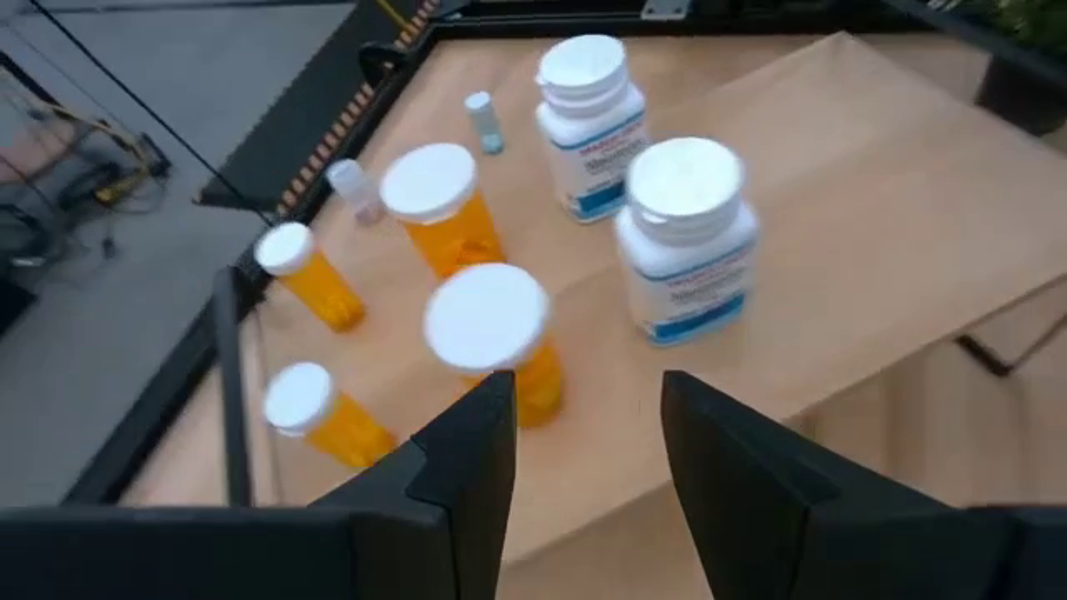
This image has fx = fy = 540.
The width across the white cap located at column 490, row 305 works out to 44 mm.
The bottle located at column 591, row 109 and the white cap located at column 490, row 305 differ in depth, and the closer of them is the white cap.
